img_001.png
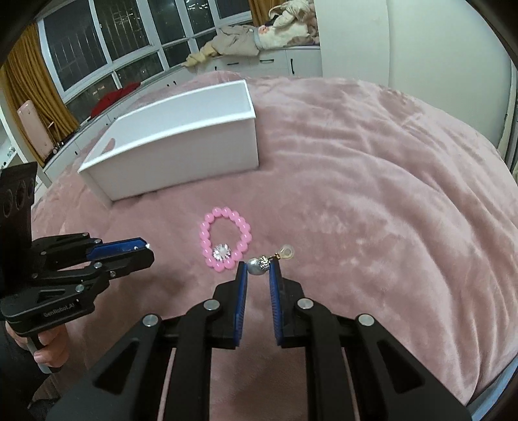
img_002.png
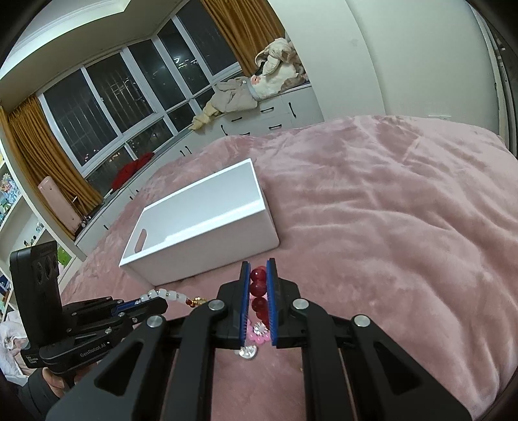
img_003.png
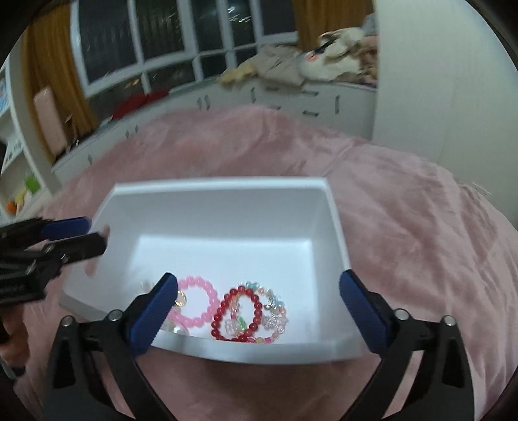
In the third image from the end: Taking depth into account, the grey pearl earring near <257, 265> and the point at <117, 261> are 11 centimeters apart.
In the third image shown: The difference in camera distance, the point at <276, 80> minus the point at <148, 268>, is 98 centimeters.
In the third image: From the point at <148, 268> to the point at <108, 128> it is 143 centimeters.
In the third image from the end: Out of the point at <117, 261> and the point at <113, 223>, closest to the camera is the point at <117, 261>.
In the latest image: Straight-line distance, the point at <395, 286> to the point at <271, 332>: 16 centimeters.
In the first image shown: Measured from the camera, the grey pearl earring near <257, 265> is 12 centimeters away.
